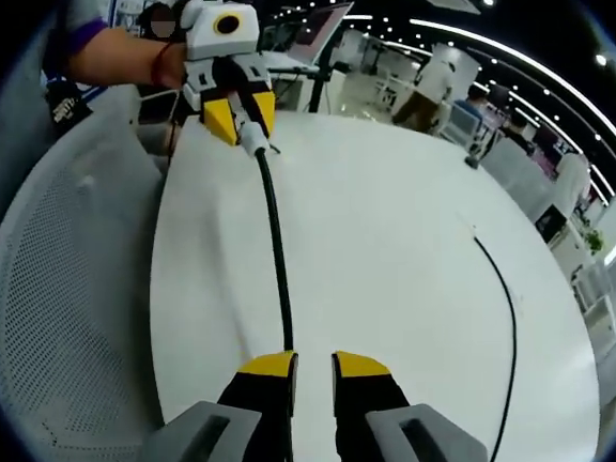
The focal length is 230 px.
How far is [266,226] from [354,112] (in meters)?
3.914

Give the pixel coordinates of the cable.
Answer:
[278,247]

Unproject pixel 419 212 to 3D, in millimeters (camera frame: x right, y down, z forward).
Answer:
(217, -39, 403)

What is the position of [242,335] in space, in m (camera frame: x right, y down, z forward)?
(-0.064, 0.101, 0.198)

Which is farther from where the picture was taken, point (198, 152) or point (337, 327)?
point (198, 152)

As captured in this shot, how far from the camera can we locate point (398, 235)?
0.342 meters

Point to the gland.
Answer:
(251, 139)

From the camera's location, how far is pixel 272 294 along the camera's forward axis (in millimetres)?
235

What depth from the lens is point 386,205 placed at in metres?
0.388

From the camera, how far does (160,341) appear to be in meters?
0.169

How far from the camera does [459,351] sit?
0.221m

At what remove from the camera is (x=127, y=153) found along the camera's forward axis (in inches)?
9.77

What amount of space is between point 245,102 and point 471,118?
302.9 centimetres

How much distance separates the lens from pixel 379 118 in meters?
3.670

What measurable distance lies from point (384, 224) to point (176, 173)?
1.187 feet

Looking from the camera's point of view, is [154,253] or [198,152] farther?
[198,152]

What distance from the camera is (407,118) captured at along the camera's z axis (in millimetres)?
3360

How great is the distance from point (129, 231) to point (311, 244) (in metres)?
0.245

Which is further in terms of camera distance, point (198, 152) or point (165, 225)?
point (198, 152)
